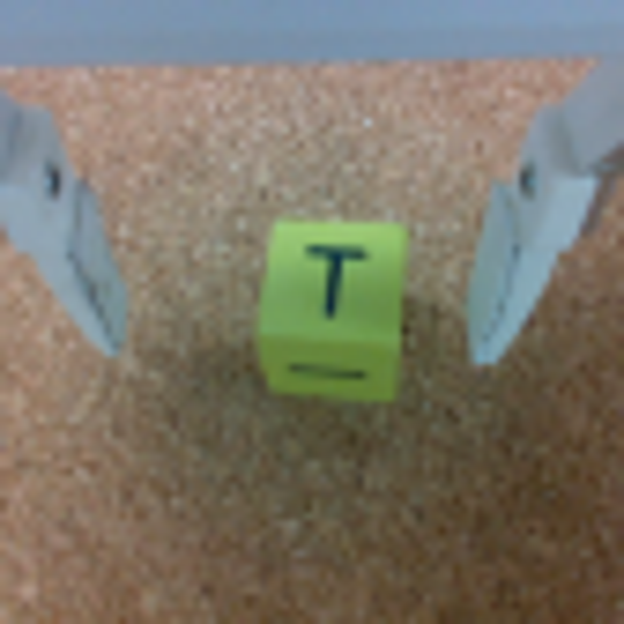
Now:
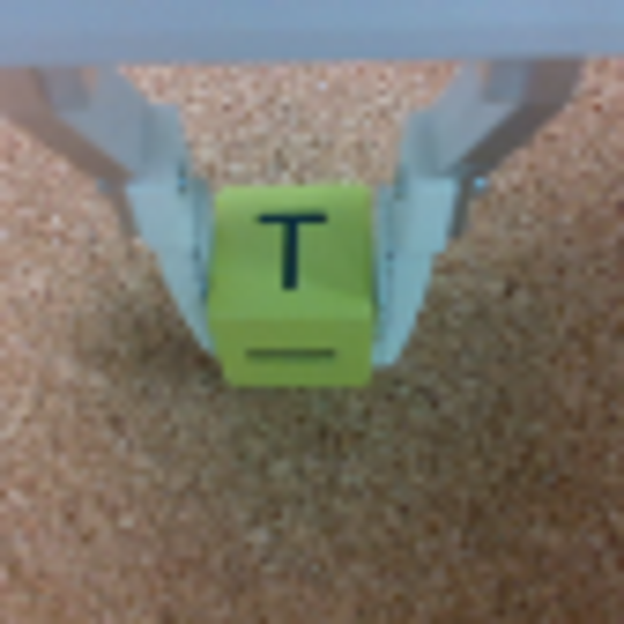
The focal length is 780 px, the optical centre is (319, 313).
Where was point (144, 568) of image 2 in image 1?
[189, 545]
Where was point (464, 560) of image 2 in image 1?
[468, 561]
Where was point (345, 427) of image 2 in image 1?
[373, 435]
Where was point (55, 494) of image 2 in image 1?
[115, 474]
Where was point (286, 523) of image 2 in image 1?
[314, 516]
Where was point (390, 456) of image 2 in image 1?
[409, 465]
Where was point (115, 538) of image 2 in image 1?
[165, 517]
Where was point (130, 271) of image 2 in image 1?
[189, 282]
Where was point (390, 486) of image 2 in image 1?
[407, 491]
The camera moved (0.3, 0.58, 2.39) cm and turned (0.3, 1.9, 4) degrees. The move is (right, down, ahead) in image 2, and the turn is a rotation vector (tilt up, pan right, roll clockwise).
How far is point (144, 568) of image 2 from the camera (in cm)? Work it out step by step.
In image 1: (189, 545)
Lens distortion: small
Corrected for the turn = (189, 545) rotated by (-0.3, -1.9, -4) degrees = (179, 560)
Disparity in x = 179 − 144 = 35 px
Pixels from centre = 179 − 319 = -140 px
Depth = (focal length × move right − pixels from centre × move ahead) ÷ disparity = (780 × 0.3 − (-140) × 2.39) ÷ 35 = (234 − (-334.6)) ÷ 35 = 568.6 ÷ 35 = 16.2 cm
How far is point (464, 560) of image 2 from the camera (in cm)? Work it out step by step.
In image 1: (468, 561)
Lens distortion: small
Corrected for the turn = (468, 561) rotated by (-0.3, -1.9, -4) degrees = (459, 554)
Disparity in y = 554 − 560 = -6 px, too small to triangulate
Estimated depth ≈ 16.6 cm
